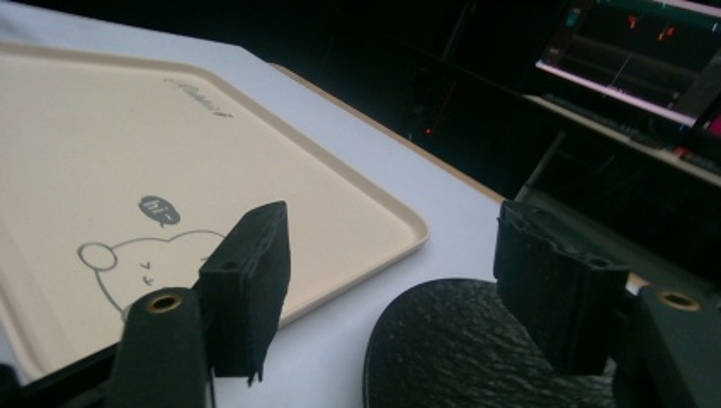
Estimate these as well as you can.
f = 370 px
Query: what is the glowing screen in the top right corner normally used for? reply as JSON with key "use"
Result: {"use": "displaying images and information from a computer"}
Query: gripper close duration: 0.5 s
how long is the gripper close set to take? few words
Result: 0.5 s
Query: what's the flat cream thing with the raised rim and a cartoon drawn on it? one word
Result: Tray
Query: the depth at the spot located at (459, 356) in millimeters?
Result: ~197 mm
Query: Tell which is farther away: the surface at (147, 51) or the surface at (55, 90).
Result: the surface at (147, 51)
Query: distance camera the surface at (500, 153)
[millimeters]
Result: ~1736 mm
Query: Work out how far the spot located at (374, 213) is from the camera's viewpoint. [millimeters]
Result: ~320 mm
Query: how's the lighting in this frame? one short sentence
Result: It's dim overall, with the background mostly in deep shadow.
